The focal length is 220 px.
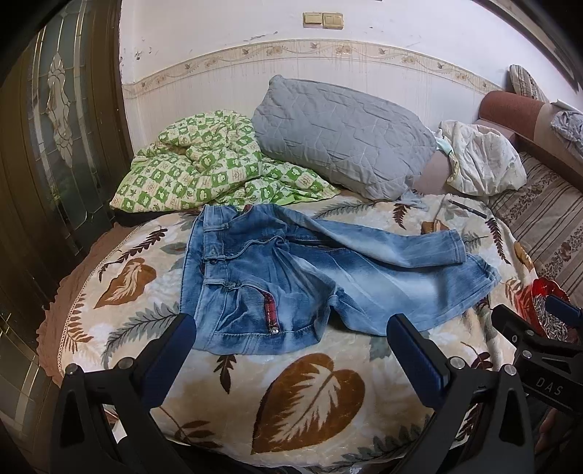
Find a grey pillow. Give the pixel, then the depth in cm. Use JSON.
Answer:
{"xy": [339, 135], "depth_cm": 57.0}

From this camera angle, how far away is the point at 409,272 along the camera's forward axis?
1.204 feet

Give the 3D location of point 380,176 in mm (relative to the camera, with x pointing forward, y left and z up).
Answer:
(546, -245, 199)

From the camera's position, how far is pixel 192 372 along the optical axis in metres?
0.240

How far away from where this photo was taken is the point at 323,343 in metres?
0.277

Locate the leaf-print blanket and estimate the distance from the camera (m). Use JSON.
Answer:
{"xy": [310, 394], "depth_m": 0.224}

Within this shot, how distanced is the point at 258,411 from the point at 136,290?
30.6cm

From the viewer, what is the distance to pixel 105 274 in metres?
0.376

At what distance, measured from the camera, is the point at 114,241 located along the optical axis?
1.594 ft

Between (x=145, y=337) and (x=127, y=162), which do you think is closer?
(x=145, y=337)

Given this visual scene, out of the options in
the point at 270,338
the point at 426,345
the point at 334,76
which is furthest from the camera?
the point at 334,76

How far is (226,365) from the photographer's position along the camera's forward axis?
9.95 inches

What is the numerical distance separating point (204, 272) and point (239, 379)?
188 mm

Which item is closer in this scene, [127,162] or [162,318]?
[162,318]

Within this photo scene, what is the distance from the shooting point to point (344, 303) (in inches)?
10.56

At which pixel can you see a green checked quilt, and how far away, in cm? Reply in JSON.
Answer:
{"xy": [204, 171], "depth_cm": 56.9}

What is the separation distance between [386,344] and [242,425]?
21.4cm

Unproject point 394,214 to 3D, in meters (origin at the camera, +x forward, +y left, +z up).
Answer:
(0.550, -0.279, 0.096)

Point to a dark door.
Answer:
[55, 146]

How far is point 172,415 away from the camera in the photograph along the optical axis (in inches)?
7.46

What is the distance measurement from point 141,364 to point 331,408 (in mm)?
227
